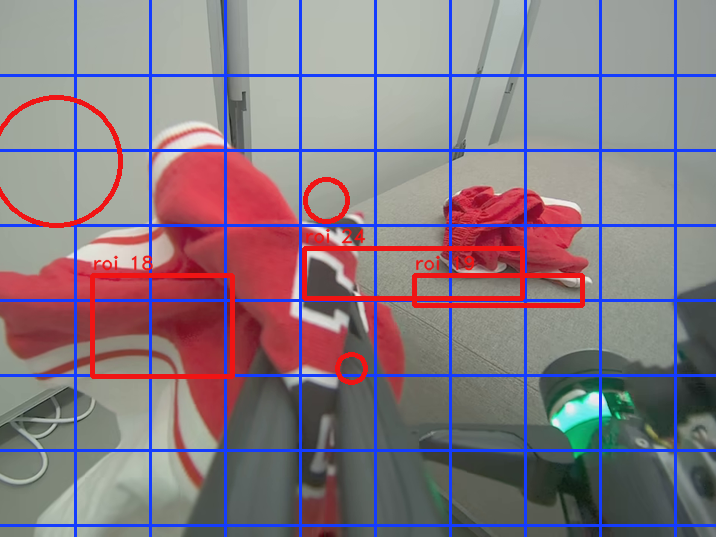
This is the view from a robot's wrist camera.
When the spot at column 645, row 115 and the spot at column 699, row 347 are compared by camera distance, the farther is the spot at column 645, row 115.
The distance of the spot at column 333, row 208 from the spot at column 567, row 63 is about 35.5 inches.
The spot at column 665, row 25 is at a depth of 39.0 inches.
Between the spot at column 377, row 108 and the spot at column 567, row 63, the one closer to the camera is the spot at column 377, row 108.
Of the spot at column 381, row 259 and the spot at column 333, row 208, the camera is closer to the spot at column 381, row 259.
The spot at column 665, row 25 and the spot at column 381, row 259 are 44.6 inches apart.
